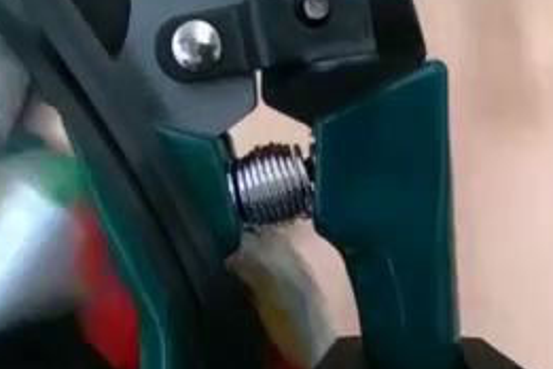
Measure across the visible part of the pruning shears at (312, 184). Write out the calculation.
Physical size ≈ 4.6 cm
Edge pixels: (117, 264), (446, 130)
Size in the image = √((446 - 117)² + (264 - 130)²) = 355 px
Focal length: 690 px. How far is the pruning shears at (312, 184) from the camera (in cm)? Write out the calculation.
Depth = focal length × physical size / size in the image = 690 × 4.6 / 355 = 8.9 cm
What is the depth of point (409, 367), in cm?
9.2
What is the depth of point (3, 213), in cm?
23.9
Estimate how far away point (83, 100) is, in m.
0.08
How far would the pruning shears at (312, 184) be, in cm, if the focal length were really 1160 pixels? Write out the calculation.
Depth = focal length × physical size / size in the image = 1160 × 4.6 / 355 = 15.0 cm
